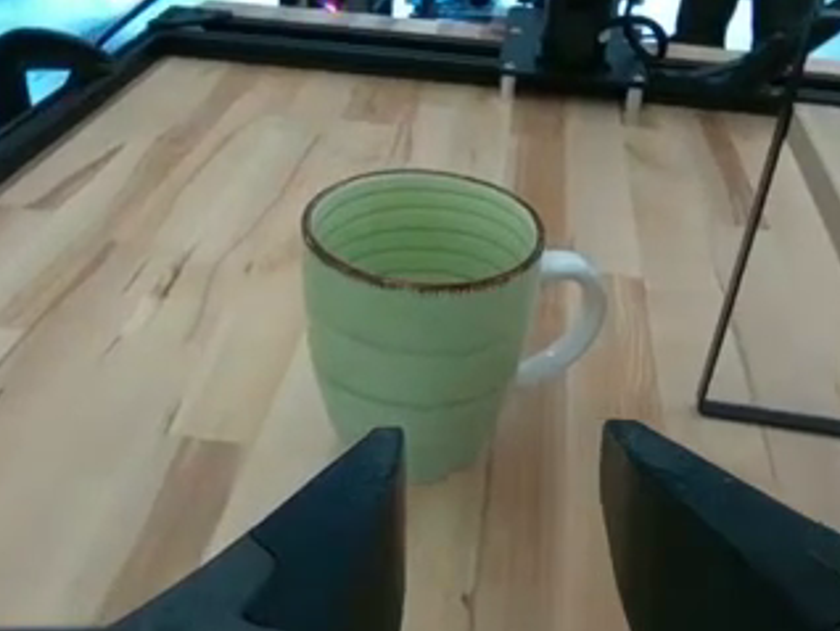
Estimate the mug's real width, not how big it looks in the image. No need to be exact. Answer: 0.11 m
Say the depth of the mug. No need to be exact. Answer: 0.28 m
